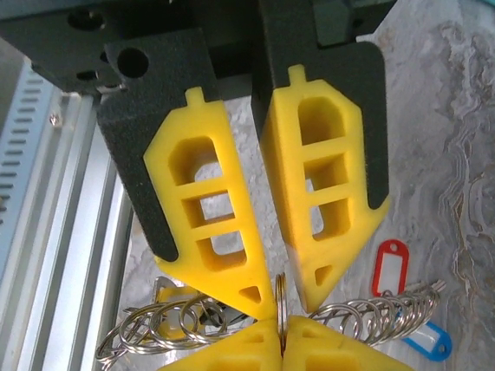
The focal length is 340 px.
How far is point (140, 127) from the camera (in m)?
0.071
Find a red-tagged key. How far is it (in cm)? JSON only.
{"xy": [392, 262], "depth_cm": 25.1}
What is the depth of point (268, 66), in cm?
7.4
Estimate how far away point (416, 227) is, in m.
0.258
